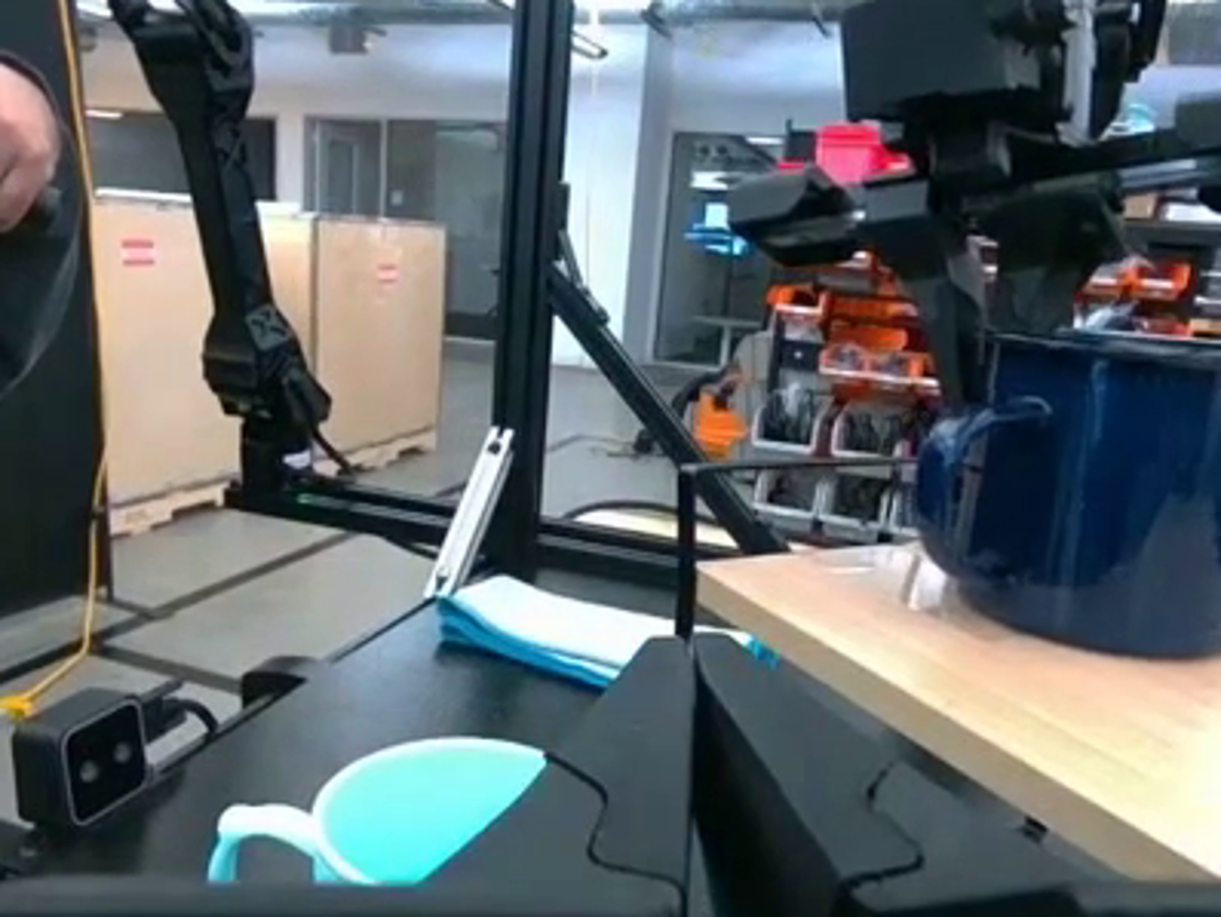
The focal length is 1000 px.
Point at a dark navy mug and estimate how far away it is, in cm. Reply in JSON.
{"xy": [1124, 486], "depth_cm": 28.6}
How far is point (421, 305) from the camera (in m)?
3.829
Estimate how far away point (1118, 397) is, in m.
0.282
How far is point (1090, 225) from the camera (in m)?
0.330
